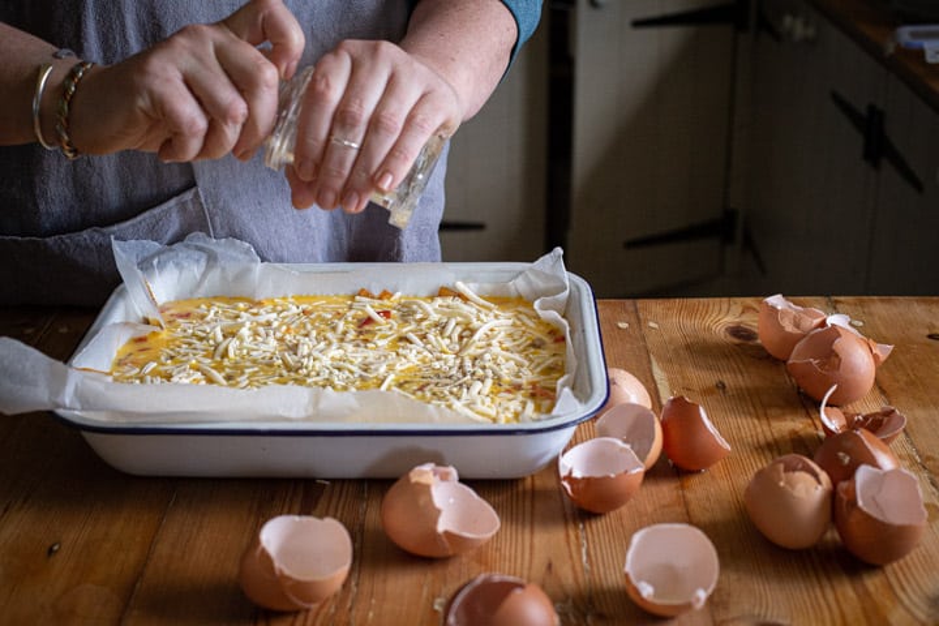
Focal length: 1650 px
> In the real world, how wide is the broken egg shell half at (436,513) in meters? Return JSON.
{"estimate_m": 0.047}
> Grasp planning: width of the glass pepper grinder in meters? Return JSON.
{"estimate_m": 0.052}
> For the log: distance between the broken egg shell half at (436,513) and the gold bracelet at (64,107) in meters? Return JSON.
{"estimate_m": 0.327}
